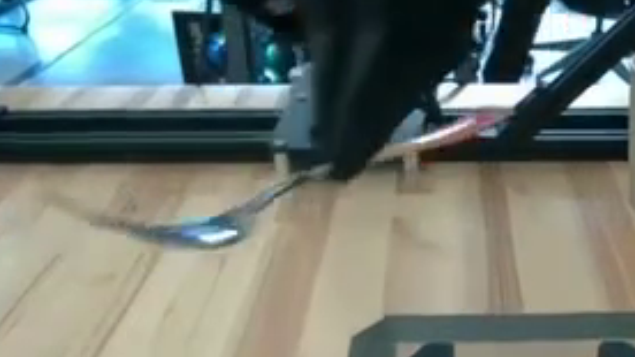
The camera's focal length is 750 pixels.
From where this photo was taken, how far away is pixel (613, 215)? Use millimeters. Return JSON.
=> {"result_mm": 535}
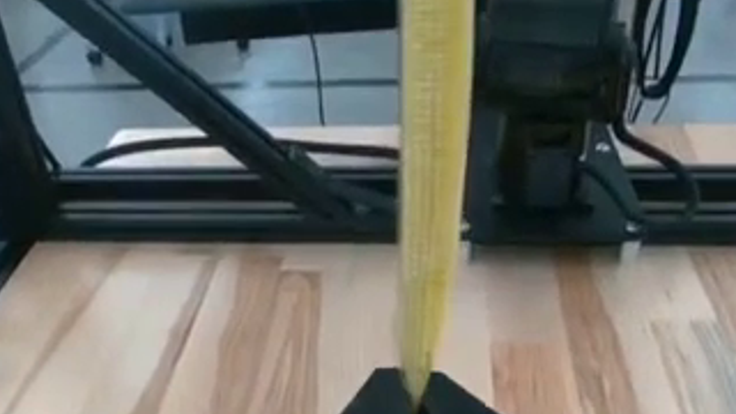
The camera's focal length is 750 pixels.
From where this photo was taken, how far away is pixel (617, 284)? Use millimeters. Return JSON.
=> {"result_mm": 462}
